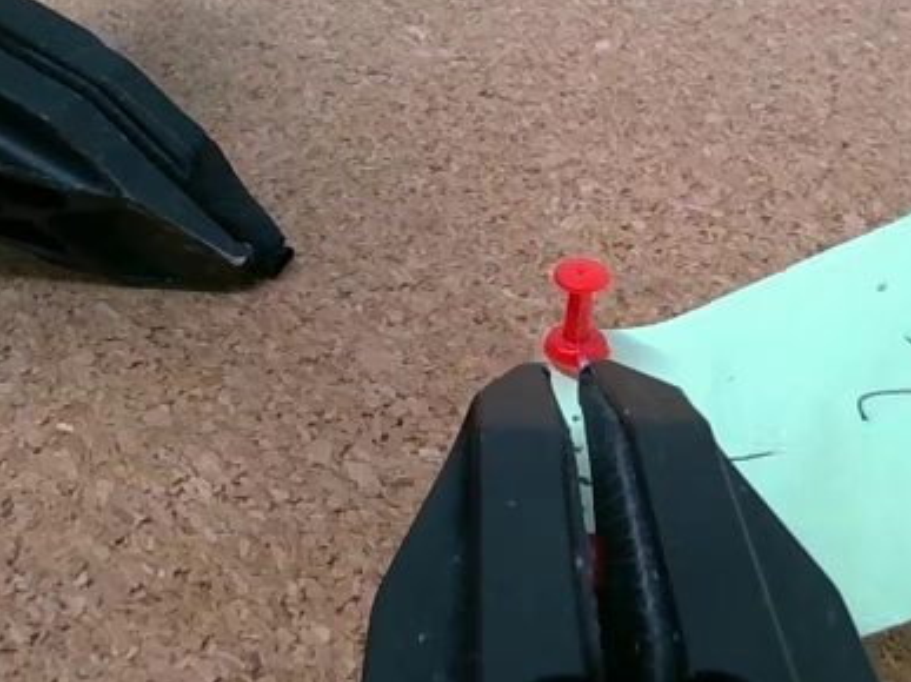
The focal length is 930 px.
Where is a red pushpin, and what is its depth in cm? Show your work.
Location: (575, 344)
Edges: (575, 375), (579, 260)
Size in pixels = sqrt((579 - 575)^2 + (375 - 260)^2) = 115 px
Physical size: about 1.5 cm
Distance = focal length * physical size / size in pixels = 930 * 1.5 / 115 = 12.1 cm
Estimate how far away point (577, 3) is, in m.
0.187
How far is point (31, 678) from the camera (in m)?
0.091
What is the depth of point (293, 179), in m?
0.147
